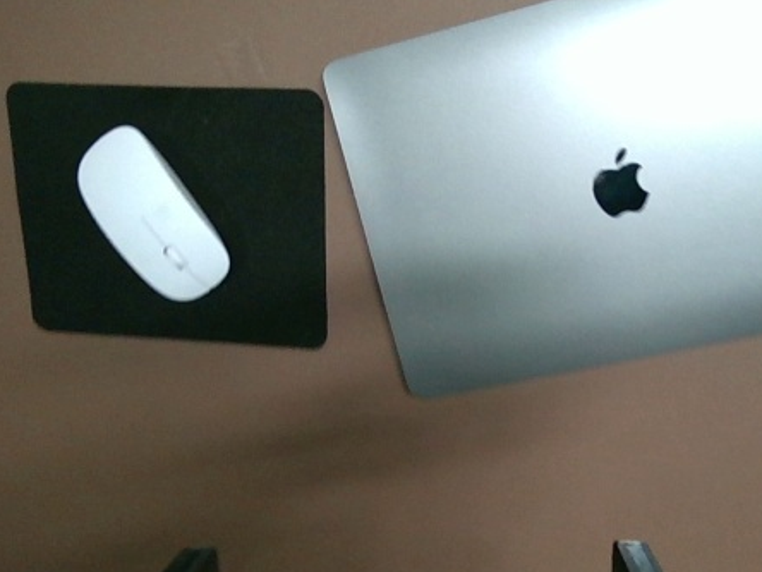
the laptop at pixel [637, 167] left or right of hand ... Right
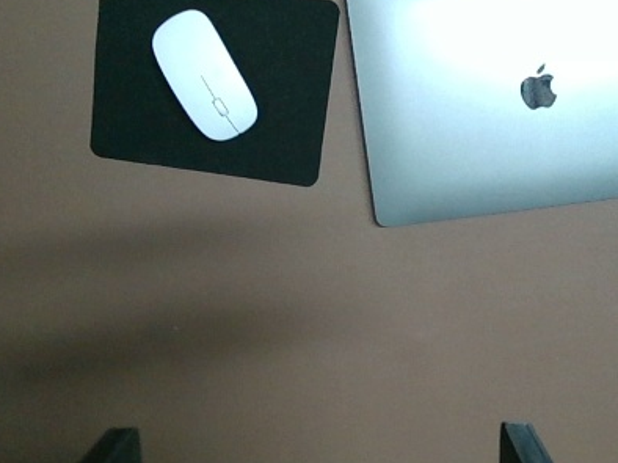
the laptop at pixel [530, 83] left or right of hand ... Right
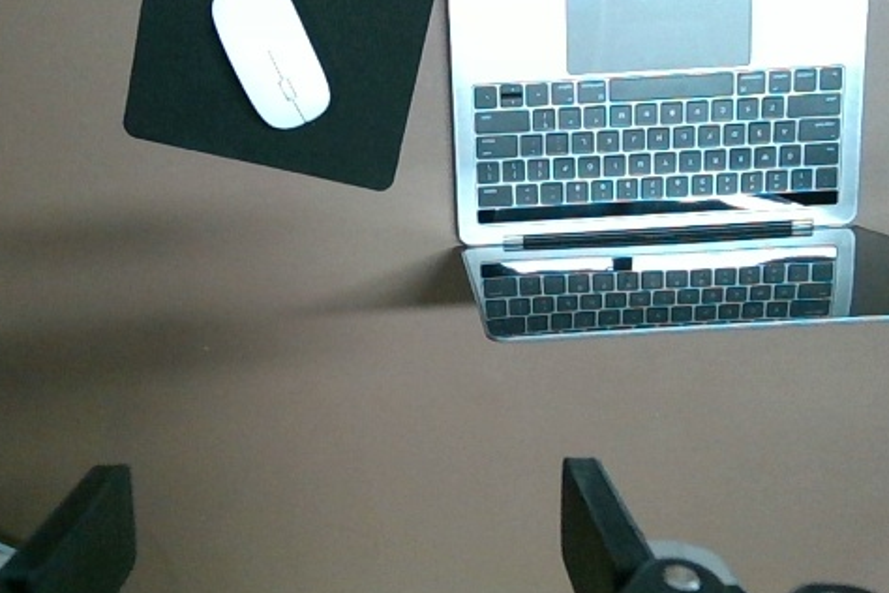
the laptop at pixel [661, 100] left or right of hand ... Right
